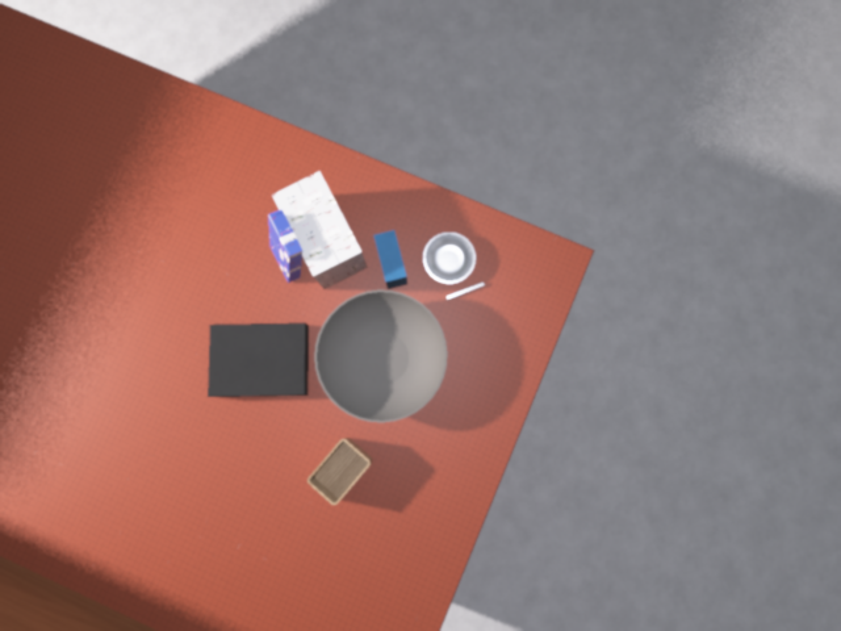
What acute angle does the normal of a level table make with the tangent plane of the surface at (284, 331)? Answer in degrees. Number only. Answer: 90
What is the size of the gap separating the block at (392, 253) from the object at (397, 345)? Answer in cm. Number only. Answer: 1.3
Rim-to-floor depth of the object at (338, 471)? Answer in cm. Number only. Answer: 5.0
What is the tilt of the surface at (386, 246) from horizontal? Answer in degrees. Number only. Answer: 0
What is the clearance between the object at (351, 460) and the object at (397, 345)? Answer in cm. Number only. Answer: 3.7
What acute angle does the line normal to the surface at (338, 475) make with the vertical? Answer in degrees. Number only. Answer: 0
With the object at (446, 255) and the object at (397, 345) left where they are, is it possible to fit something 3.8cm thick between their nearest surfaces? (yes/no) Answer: yes
